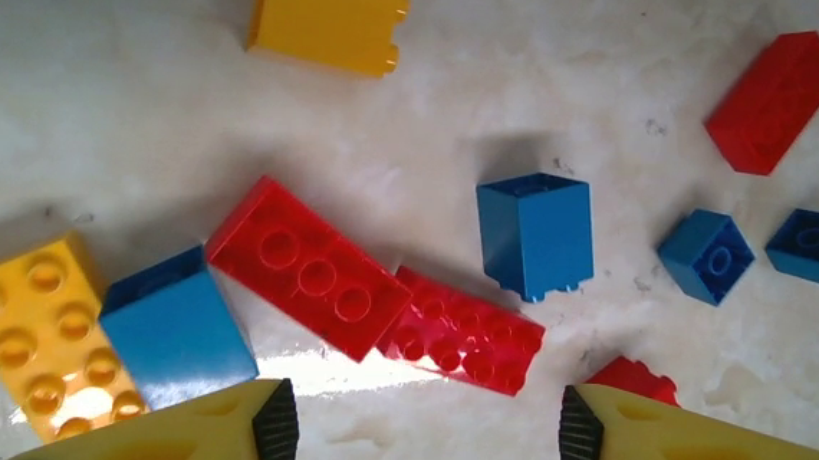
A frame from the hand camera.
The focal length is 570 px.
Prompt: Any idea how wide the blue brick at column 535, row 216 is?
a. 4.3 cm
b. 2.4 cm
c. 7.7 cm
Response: a

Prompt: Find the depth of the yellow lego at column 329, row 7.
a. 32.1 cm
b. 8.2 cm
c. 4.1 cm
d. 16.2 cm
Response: d

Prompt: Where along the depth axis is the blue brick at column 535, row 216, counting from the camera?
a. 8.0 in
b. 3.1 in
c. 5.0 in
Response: a

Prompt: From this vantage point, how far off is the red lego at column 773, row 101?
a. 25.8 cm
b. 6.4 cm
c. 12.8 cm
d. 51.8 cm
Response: a

